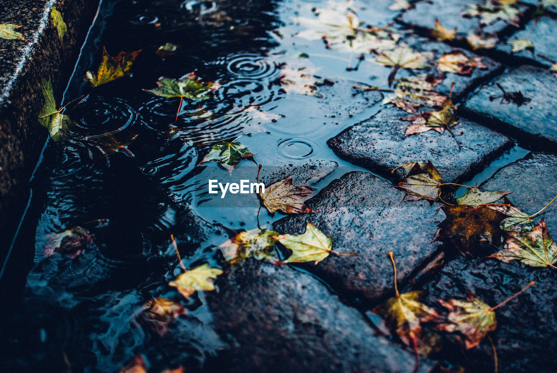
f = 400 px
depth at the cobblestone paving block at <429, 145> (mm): 466
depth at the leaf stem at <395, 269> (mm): 350
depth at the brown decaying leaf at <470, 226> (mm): 377
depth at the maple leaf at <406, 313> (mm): 326
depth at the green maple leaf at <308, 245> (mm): 361
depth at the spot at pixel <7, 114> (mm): 359
